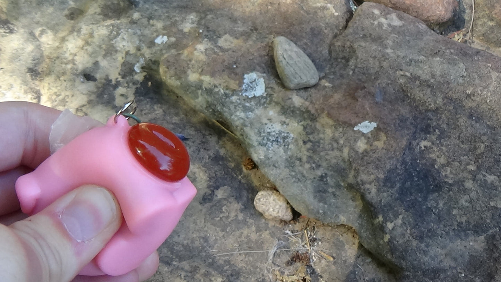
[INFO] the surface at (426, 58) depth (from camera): 40.8 centimetres.
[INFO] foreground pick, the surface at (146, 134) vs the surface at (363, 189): The surface at (146, 134).
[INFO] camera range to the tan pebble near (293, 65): 38.5 centimetres.
